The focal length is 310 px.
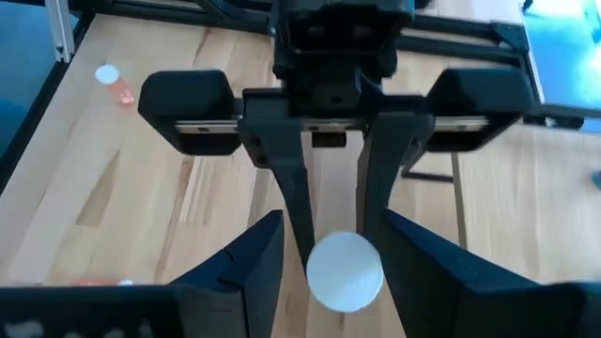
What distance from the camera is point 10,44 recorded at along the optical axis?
468mm

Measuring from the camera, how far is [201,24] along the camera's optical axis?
51.0 centimetres

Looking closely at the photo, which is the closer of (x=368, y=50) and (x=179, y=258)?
(x=368, y=50)

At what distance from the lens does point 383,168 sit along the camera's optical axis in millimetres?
149

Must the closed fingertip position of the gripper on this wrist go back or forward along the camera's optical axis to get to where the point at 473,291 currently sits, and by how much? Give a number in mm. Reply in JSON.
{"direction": "back", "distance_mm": 54}

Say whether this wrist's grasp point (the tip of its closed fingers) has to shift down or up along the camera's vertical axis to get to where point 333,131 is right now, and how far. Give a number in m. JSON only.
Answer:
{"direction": "up", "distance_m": 0.039}

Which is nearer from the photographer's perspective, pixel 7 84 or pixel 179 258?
pixel 179 258

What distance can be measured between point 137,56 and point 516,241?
55.4 centimetres

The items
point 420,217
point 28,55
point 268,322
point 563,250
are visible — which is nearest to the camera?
point 268,322

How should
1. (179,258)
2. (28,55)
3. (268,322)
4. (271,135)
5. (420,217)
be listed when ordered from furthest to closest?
(28,55), (420,217), (179,258), (271,135), (268,322)

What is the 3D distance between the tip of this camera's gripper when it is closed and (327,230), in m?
0.293

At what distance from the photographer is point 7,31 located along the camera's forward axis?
1.563ft

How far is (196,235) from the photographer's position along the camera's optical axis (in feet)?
1.248

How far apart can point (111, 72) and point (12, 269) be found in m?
0.261

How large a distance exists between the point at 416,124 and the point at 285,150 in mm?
68

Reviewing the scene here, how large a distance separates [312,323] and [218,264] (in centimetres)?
32.8

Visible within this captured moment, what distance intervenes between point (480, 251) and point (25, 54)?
66.1 cm

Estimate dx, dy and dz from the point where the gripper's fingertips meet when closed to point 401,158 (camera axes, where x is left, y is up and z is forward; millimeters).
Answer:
(-37, 24, 42)

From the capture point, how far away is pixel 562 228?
0.264m

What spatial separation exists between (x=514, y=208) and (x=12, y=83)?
66.1 cm

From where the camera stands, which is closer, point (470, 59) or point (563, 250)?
point (563, 250)

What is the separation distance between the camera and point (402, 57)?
51.7 centimetres

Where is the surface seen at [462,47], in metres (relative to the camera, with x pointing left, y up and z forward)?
(-0.269, 0.212, 0.519)

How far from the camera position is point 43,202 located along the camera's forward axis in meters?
0.380

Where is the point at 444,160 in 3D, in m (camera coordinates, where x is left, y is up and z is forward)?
(-0.204, 0.015, 0.447)

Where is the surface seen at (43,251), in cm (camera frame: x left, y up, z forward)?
(31.4, -9.7, 35.9)

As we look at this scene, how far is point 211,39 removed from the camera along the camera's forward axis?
503 millimetres
